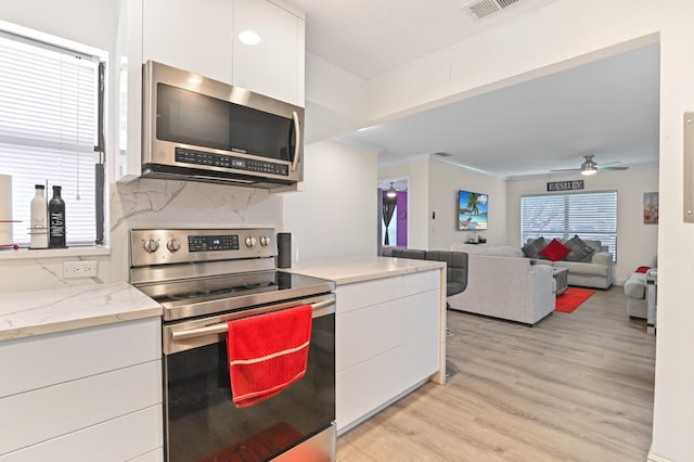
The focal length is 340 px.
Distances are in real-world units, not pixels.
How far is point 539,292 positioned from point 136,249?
419 cm

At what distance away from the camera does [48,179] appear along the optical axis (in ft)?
5.60

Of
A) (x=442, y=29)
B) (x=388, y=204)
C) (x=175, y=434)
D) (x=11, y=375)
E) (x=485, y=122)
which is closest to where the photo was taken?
(x=11, y=375)

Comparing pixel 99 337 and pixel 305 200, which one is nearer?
pixel 99 337

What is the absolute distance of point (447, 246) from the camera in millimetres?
6402

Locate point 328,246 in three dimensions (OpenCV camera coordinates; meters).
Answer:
(-0.22, 0.18, 3.99)

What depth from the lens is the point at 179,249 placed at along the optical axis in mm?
1766

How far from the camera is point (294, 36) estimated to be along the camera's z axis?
1.93 meters

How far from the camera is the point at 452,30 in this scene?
216 centimetres

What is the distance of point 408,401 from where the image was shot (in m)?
2.36

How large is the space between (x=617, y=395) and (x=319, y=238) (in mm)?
2880

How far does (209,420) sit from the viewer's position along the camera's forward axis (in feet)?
4.23

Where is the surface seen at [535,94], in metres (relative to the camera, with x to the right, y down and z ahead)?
(1.80, -1.30, 3.29)

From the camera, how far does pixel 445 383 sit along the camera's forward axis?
2.61m

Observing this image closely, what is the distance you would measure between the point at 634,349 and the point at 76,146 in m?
4.72

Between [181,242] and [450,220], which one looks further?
[450,220]

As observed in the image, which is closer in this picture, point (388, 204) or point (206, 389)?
point (206, 389)

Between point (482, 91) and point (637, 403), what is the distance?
2.34 m

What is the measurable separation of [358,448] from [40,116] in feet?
7.70

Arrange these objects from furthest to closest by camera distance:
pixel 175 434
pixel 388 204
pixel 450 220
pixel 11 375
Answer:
pixel 388 204
pixel 450 220
pixel 175 434
pixel 11 375

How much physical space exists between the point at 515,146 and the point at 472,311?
271 centimetres

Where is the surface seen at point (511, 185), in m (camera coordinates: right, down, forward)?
(4.08, -1.12, 8.52)

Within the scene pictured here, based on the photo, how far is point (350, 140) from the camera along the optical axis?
449cm
